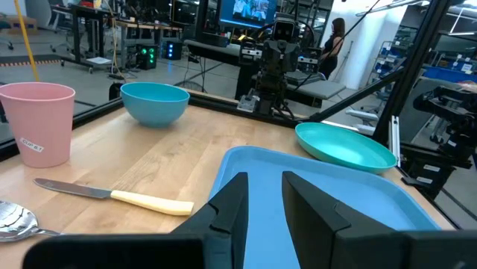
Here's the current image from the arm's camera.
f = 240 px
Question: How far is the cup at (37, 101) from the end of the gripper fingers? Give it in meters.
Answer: 0.337 meters.

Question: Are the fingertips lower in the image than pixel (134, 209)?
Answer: No.

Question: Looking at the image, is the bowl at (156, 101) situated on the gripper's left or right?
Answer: Left.

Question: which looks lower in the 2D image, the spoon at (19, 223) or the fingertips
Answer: The spoon at (19, 223).

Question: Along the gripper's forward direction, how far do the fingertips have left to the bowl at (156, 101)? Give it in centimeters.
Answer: 39.7 centimeters.

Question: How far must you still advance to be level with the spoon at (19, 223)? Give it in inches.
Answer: 3.8 inches.

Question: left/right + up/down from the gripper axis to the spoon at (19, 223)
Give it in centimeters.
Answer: 23.1 centimeters left; 10.7 centimeters down.

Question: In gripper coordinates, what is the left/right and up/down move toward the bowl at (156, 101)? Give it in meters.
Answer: 0.185 meters left; 0.046 meters down.

